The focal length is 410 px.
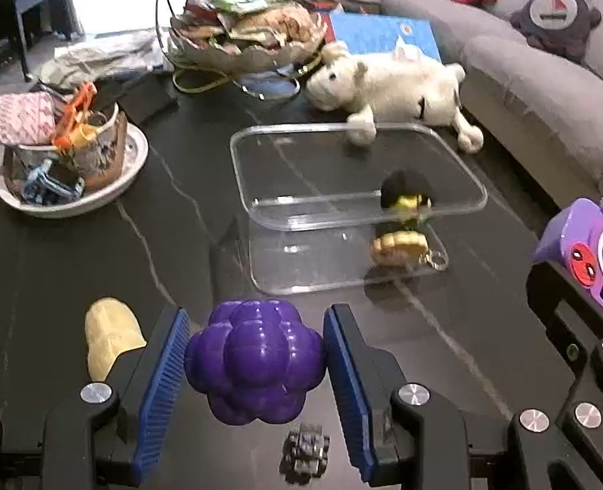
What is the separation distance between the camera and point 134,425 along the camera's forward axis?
0.230 ft

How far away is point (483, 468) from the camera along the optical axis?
70 millimetres

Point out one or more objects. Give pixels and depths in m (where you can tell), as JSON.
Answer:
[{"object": "clear tray", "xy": [358, 166]}, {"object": "purple knobbly ball", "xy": [255, 370], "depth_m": 0.093}]

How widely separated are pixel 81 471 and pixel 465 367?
0.348 m

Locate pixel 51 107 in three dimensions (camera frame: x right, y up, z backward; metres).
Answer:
(-0.311, 0.169, -0.428)

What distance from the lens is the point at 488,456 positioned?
0.069m

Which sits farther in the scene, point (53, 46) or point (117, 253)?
point (53, 46)

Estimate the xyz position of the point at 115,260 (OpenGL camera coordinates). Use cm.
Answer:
(-18.7, -1.8, -38.6)

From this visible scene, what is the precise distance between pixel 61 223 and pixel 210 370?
40.5 cm

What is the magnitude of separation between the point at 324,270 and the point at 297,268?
2.7cm

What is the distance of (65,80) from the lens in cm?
48.6

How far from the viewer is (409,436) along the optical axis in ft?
0.243

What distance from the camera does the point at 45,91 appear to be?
0.431 m

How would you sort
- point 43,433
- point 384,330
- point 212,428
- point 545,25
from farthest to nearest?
point 545,25 > point 384,330 > point 212,428 > point 43,433

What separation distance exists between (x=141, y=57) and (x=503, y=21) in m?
1.612

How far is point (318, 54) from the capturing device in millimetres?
667

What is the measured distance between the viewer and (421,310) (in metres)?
0.384

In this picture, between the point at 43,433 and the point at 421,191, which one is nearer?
the point at 43,433
